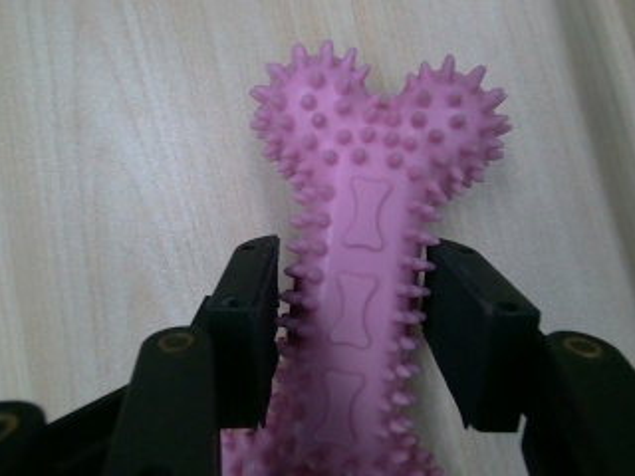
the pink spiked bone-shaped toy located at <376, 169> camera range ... 8 cm
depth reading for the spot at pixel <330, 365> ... 8 cm
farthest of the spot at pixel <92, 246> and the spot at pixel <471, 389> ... the spot at pixel <92, 246>
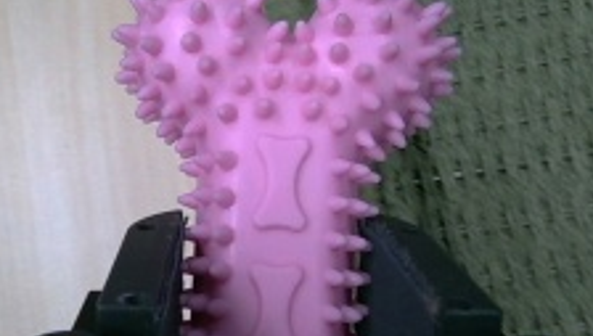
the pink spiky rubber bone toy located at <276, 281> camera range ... 8 cm
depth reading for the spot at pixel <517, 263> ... 27 cm
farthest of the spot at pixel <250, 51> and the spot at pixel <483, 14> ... the spot at pixel <483, 14>
